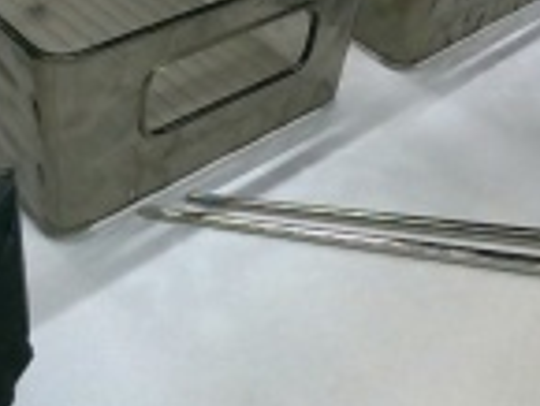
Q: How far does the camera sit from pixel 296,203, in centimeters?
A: 31.1
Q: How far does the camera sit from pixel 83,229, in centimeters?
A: 28.4
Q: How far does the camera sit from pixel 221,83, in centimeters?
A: 35.2
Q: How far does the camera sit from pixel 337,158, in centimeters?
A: 33.3
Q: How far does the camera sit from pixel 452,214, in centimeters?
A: 32.0
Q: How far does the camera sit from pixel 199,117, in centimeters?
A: 29.0
